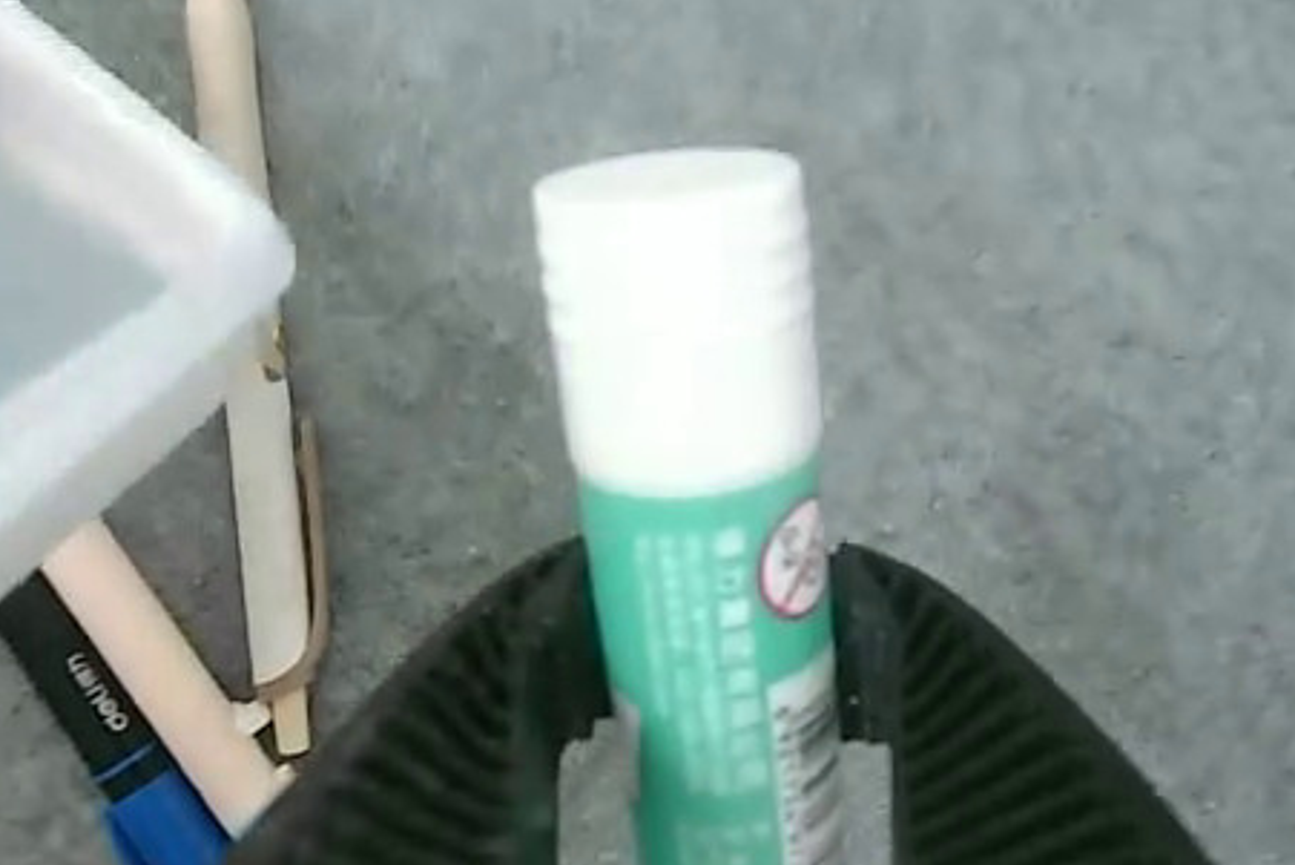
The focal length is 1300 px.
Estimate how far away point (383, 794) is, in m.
0.096
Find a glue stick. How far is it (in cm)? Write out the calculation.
Pixel: (684, 375)
Edge pixels: (598, 631), (832, 603)
Size in pixels = sqrt((832 - 598)^2 + (631 - 603)^2) = 236 px
Actual size ≈ 2.2 cm
Depth = focal length * actual size / size in pixels = 1300 * 2.2 / 236 = 12.1 cm
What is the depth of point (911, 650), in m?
0.115
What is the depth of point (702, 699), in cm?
12.0
